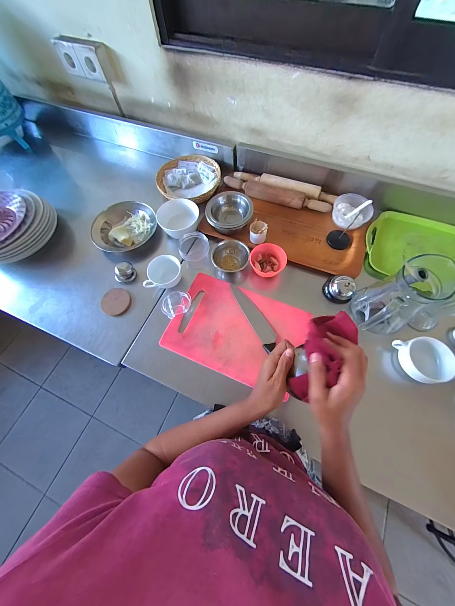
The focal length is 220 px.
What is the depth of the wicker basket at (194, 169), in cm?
82.8
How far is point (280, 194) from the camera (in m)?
0.72
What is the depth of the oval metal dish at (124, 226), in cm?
75.6
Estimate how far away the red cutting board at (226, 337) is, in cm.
59.4
